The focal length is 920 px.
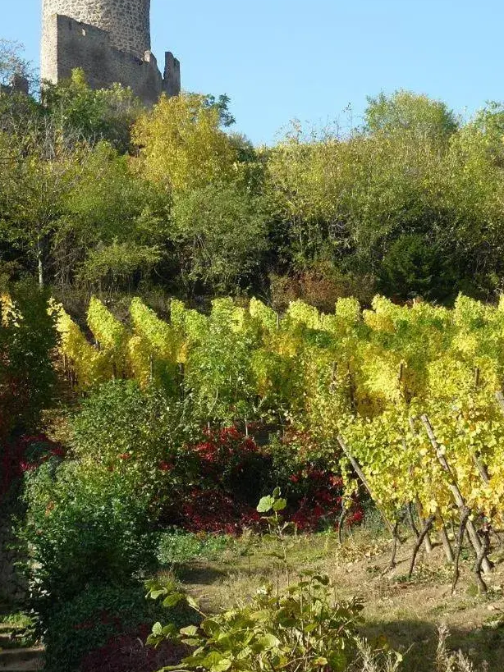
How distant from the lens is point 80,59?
48.2 meters

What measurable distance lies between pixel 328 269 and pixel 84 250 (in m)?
8.35

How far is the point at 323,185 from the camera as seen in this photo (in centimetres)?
3285

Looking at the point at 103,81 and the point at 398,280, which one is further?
the point at 103,81

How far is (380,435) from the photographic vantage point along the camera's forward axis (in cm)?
995

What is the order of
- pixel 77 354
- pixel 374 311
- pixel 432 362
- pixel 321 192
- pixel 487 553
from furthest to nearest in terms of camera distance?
pixel 321 192
pixel 374 311
pixel 77 354
pixel 432 362
pixel 487 553

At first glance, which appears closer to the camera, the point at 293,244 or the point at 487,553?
the point at 487,553

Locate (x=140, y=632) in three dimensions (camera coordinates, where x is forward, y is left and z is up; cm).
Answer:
(674, 83, -220)

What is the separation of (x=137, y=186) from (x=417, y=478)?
24601mm

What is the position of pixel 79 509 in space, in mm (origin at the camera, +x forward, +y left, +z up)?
(9163, 1742, -1746)

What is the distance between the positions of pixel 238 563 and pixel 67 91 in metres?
33.9

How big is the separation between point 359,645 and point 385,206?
2887cm

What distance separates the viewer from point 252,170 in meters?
35.4

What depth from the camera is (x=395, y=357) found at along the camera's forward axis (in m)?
14.8

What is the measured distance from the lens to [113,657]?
6.29 m

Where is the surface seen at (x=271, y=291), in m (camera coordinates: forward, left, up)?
(30.86, -0.65, 1.49)

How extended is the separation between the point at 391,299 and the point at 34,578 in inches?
876

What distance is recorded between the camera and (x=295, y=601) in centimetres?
483

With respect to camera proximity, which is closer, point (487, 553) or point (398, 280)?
point (487, 553)

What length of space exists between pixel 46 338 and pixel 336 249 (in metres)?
17.5

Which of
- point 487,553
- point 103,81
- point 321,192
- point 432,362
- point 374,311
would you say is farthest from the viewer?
point 103,81

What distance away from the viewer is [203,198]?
31.4 meters

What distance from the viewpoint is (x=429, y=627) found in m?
7.78
